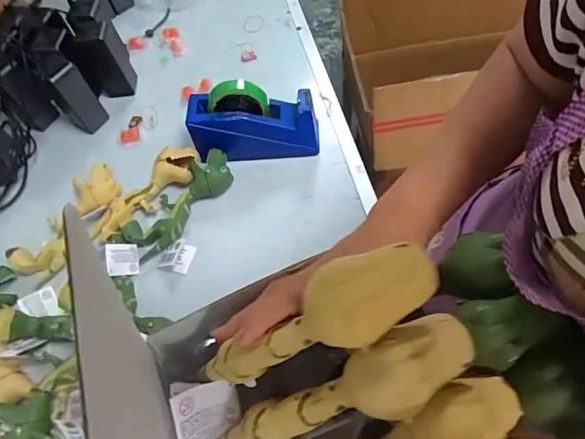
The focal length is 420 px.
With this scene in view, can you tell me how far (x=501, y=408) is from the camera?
9.67 inches

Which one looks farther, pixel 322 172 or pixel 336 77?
pixel 336 77

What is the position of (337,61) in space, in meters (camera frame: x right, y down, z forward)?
(0.206, -0.725, 1.902)

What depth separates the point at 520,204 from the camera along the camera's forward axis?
0.909ft

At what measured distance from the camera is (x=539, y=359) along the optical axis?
10.53 inches

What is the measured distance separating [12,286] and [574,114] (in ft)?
2.36

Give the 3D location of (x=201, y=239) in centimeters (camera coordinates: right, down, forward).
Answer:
(-14.0, 3.0, 65.6)

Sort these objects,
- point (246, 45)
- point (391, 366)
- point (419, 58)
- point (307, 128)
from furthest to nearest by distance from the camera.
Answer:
point (419, 58)
point (246, 45)
point (307, 128)
point (391, 366)

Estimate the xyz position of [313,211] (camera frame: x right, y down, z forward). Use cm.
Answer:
(3.3, -1.3, 66.8)

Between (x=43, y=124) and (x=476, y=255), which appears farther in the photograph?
(x=43, y=124)

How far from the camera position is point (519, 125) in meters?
0.32

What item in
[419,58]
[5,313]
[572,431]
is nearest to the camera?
[572,431]

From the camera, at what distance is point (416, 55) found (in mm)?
1091

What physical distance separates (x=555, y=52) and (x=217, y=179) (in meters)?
0.50

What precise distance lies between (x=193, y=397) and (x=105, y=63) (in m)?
0.67

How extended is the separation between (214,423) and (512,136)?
0.31m

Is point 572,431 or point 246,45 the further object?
point 246,45

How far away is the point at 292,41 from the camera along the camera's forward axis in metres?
0.91

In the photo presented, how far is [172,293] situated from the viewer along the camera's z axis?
2.067ft

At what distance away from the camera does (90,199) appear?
670mm

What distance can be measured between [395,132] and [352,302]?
2.191ft

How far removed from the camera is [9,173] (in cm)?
71.5

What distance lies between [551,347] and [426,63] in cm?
101.3
